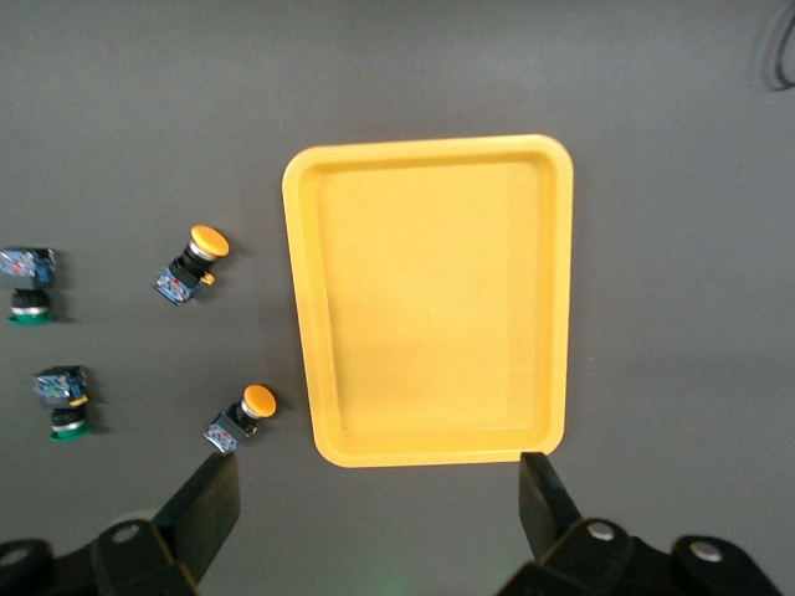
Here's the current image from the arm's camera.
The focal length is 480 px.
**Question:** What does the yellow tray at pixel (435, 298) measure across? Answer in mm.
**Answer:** About 267 millimetres

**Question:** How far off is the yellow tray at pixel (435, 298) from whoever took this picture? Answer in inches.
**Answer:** About 19.5 inches

